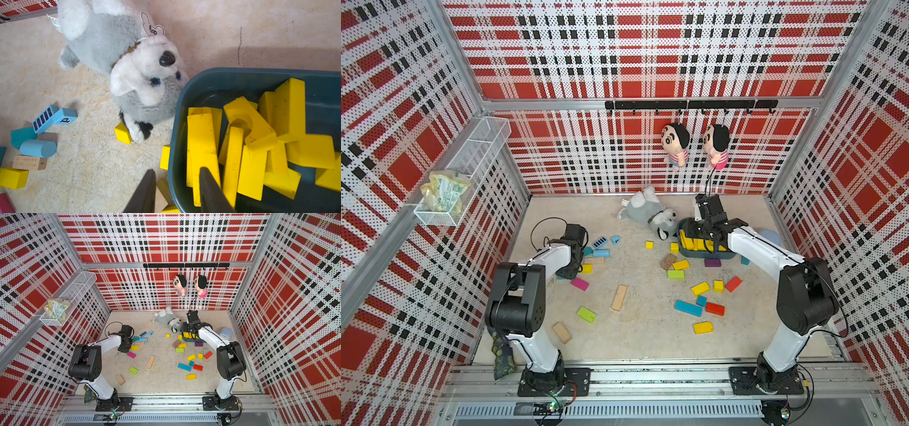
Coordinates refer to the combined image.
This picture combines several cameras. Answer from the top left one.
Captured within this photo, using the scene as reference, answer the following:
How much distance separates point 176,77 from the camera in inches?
7.53

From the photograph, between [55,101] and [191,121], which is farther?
[55,101]

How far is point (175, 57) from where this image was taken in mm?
175

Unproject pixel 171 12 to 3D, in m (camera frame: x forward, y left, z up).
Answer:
(0.288, -0.003, 0.182)

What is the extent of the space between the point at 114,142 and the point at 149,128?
0.112m

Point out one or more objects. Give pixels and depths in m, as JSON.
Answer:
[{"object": "dark blue bin", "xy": [236, 73], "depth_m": 0.167}]

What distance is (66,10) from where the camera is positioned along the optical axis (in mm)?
198

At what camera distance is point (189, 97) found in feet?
0.638

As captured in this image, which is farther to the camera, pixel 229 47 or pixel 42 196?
pixel 42 196

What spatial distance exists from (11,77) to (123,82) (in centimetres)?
44.2

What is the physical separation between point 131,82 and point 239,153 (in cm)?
15.0

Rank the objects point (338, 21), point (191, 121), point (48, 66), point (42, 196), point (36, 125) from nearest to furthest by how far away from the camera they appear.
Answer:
point (191, 121) → point (338, 21) → point (42, 196) → point (36, 125) → point (48, 66)

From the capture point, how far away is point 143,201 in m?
0.072

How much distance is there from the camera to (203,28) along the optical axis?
0.260 m

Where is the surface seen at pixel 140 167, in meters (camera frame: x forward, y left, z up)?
(0.250, 0.050, -0.096)

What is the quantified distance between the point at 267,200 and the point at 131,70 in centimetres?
23.2

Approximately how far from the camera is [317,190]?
173 mm

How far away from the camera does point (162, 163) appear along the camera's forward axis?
0.689 ft
